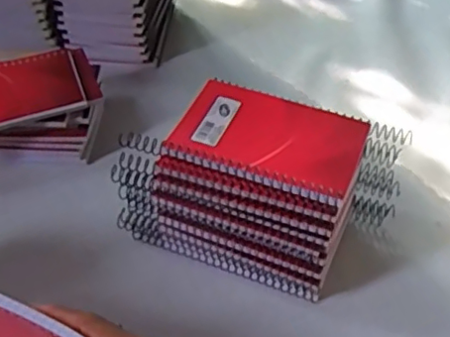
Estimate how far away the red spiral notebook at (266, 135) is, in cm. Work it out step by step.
Opposite edges: (181, 117), (358, 167)
True size ≈ 13.1 cm
Apparent size = sqrt((358 - 181)^2 + (167 - 117)^2) = 184 px
Focal length ≈ 590 px
Depth = focal length * true size / apparent size = 590 * 13.1 / 184 = 42.0 cm
